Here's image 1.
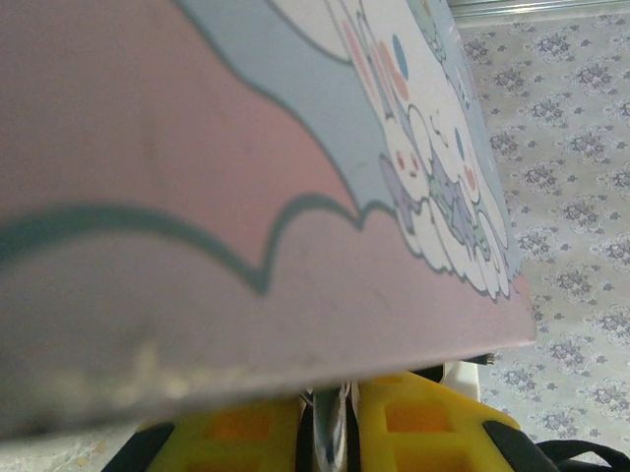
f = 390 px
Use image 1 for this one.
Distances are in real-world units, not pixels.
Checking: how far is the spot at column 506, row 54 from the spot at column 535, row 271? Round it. Approximately 39 cm
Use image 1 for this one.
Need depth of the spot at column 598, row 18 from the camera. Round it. Approximately 64 cm
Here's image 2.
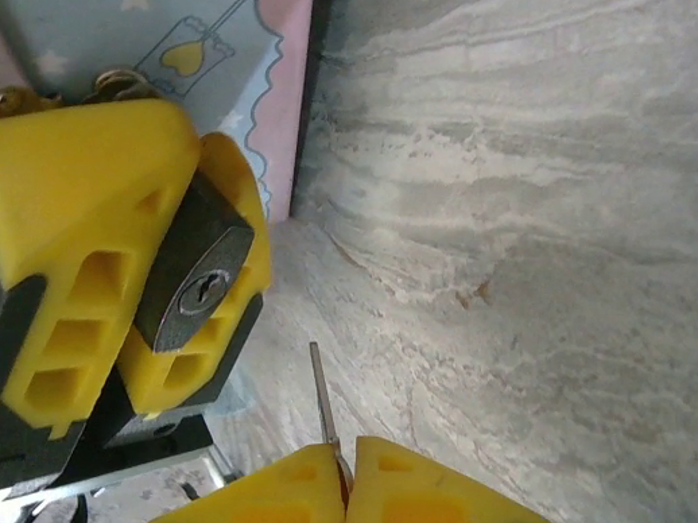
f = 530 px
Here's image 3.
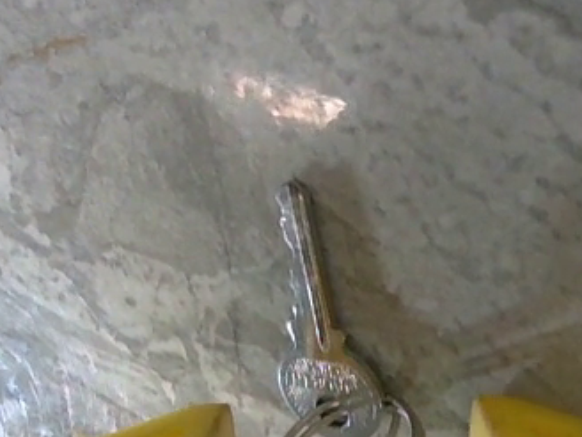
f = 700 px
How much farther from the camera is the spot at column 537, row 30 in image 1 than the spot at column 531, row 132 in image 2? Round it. 58 cm
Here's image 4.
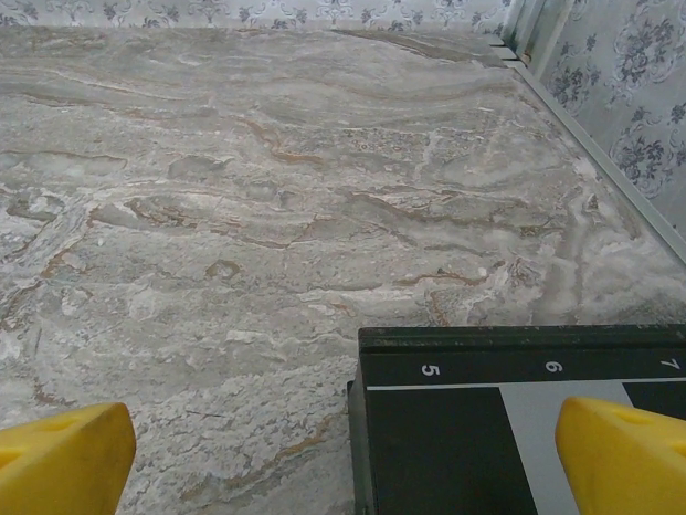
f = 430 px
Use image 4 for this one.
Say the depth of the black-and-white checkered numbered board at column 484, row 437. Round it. Approximately 12 cm
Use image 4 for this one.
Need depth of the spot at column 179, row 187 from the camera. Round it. Approximately 23 cm
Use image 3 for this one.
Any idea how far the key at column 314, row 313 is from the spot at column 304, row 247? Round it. Approximately 1 cm
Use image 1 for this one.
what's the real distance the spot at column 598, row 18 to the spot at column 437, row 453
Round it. Approximately 84 cm
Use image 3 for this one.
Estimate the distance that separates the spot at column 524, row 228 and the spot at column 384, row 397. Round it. Approximately 3 cm
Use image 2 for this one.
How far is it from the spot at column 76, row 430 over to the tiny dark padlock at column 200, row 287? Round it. Approximately 4 cm
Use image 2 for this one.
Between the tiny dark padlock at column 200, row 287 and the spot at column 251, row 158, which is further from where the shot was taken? The spot at column 251, row 158
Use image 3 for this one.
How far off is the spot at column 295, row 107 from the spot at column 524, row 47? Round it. Approximately 3 cm
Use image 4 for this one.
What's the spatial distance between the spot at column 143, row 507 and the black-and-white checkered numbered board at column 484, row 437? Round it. Approximately 11 cm
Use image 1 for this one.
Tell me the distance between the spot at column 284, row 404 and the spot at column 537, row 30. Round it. Approximately 82 cm
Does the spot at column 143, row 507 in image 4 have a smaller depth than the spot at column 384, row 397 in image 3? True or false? False
